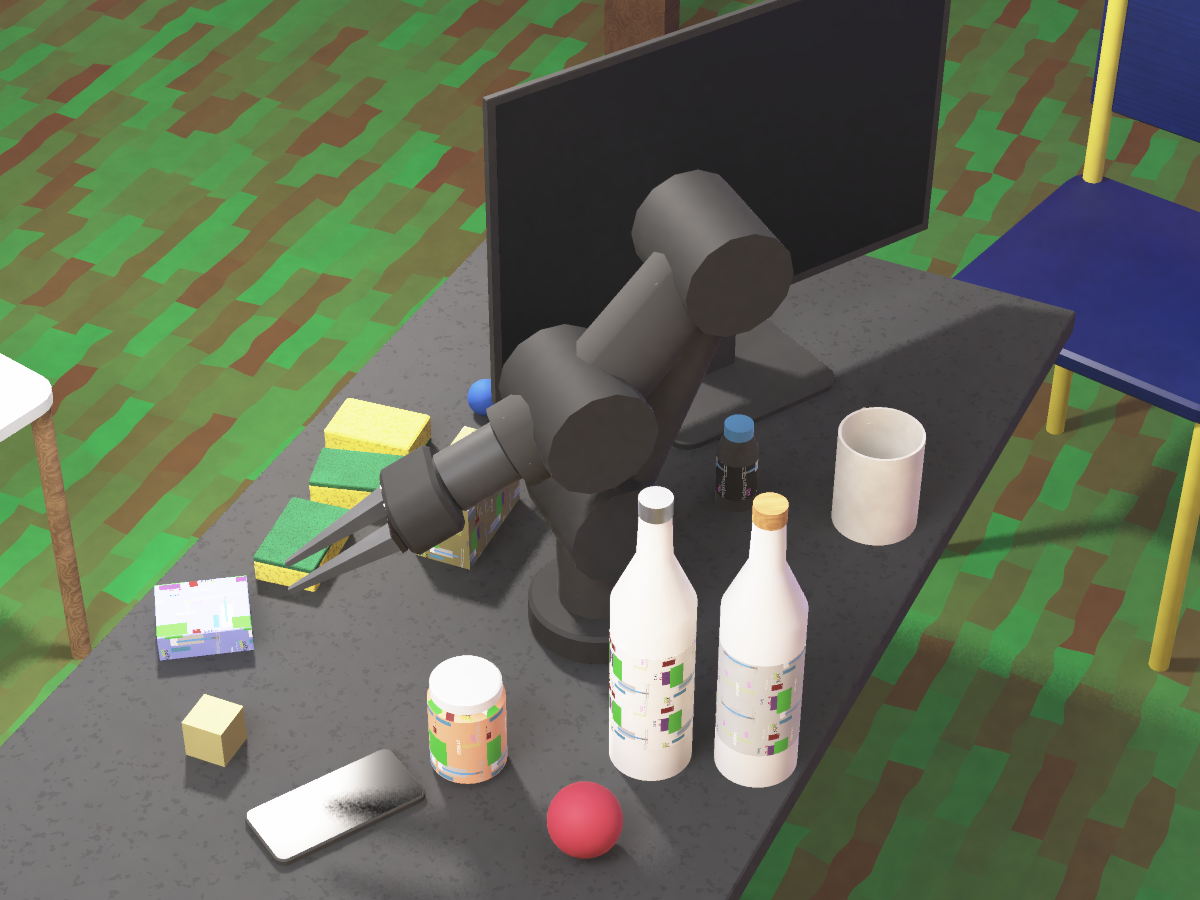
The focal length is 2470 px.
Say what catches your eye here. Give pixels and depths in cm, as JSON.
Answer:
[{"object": "block", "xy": [214, 730], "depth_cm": 222.7}, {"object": "sponge", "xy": [292, 537], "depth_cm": 245.3}]

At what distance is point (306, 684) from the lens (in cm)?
233.3

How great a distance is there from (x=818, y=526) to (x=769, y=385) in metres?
0.229

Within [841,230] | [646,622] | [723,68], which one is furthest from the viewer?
[841,230]

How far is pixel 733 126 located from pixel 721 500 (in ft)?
1.249

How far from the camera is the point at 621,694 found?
2.185 m

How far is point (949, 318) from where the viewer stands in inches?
110.36

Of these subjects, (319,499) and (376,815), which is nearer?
(376,815)

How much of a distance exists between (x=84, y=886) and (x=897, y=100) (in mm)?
1178

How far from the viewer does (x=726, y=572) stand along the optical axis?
8.071ft

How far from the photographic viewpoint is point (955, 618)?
3.514 metres

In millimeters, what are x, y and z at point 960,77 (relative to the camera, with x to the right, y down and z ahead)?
(687, -710, 4713)

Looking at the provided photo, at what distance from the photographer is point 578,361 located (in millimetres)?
2152

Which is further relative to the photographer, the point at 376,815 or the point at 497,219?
the point at 497,219

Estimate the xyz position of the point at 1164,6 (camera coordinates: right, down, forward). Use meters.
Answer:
(0.766, -0.602, 3.353)

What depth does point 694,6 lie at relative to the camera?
4930 millimetres

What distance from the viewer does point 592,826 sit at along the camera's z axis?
6.956ft

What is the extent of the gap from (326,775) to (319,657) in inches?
6.50
